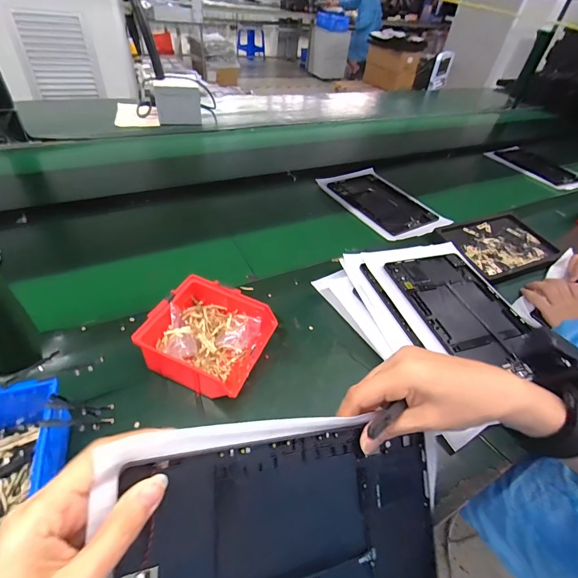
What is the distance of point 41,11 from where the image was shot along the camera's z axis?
1921 millimetres

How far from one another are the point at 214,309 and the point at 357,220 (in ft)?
1.398

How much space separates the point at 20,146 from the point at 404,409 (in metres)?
1.009

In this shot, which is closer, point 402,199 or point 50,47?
point 402,199

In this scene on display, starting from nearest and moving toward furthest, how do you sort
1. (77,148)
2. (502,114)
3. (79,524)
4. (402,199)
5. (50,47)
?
1. (79,524)
2. (402,199)
3. (77,148)
4. (502,114)
5. (50,47)

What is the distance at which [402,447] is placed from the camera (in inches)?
10.97

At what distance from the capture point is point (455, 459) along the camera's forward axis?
381mm

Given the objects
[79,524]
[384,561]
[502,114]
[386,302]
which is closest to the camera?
[79,524]

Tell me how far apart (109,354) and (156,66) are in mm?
913

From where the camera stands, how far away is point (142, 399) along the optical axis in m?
0.393

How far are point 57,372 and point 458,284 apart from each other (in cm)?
55.8

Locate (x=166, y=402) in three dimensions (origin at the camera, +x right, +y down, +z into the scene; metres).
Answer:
(-0.147, 0.136, 0.394)

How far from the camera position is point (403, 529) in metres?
0.265

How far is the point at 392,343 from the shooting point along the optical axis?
453 mm

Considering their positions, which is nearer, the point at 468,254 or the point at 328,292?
the point at 328,292

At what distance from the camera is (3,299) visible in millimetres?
339

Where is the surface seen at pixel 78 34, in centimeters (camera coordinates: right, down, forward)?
(-130.3, -157.6, 203.4)

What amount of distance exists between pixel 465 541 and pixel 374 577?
37.36 inches

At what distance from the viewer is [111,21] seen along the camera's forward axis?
201.6cm

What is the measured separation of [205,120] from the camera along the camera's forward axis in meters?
1.097

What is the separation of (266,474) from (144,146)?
106.2 centimetres

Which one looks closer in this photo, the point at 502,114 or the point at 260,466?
the point at 260,466

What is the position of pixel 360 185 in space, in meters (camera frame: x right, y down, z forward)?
(0.185, -0.268, 0.848)
